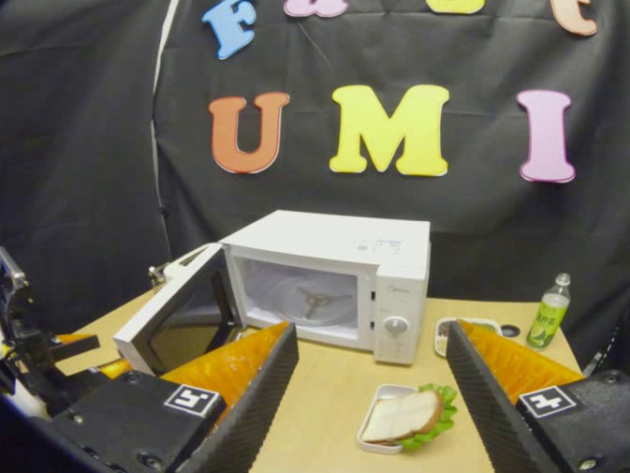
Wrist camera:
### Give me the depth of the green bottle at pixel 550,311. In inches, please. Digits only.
17.3

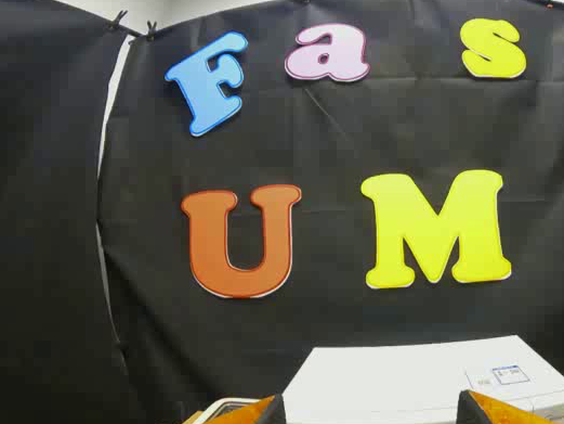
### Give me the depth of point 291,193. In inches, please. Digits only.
31.3

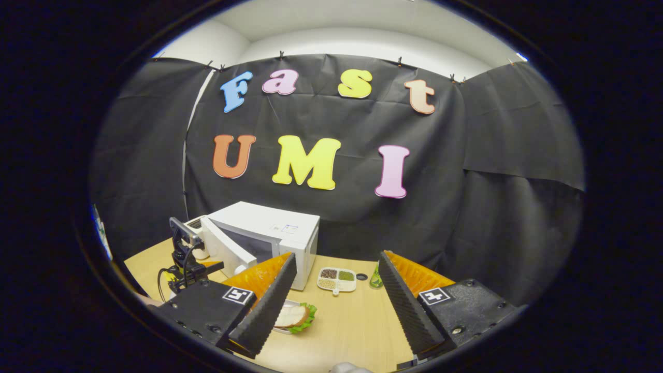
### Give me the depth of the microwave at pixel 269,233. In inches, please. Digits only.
19.9

